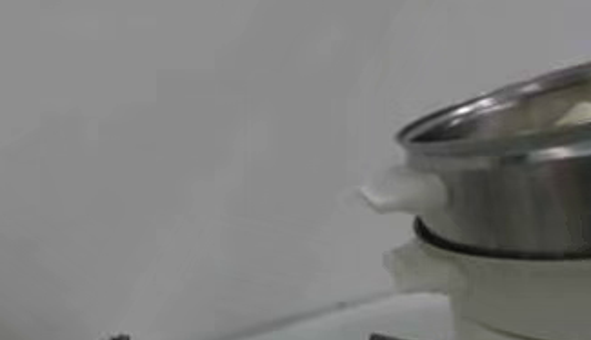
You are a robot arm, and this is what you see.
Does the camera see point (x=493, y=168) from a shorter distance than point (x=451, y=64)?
Yes
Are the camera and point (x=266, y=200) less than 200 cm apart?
Yes
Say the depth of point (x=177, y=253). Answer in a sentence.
As far as I can tell, point (x=177, y=253) is 72.5 cm from the camera.
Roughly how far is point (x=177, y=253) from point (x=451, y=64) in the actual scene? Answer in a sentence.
As the crow flies, point (x=177, y=253) to point (x=451, y=64) is 39.3 cm.
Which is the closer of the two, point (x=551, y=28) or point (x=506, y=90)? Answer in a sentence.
Out of point (x=551, y=28) and point (x=506, y=90), closest to the camera is point (x=506, y=90).
